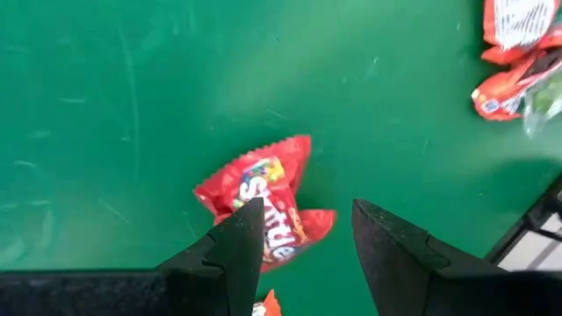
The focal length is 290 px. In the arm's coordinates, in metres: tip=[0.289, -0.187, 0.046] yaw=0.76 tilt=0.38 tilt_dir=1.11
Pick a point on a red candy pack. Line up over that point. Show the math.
Red candy pack: at (262, 175)
Spot straight below the gripper: (289, 193)
Offset right in the picture ≈ -0.011 m
Offset up in the picture ≈ 0.008 m
Picture right, in the arm's axes = (cos(yaw), sin(yaw)) = (cos(0.76), sin(0.76)) = (0.725, 0.689)
Picture up, in the arm's axes = (-sin(yaw), cos(yaw)) = (-0.689, 0.725)
Move = offset right × picture right + offset up × picture up = -0.011 × (0.725, 0.689) + 0.008 × (-0.689, 0.725) = (-0.013, -0.002) m
New position = tip + move = (0.289, -0.187) + (-0.013, -0.002) = (0.276, -0.189) m
Distance to move = √((-0.013)² + (-0.002)²) = 0.013 m
Lined up to begin with (within 0.02 m)? 0.013 < 0.02, so yes
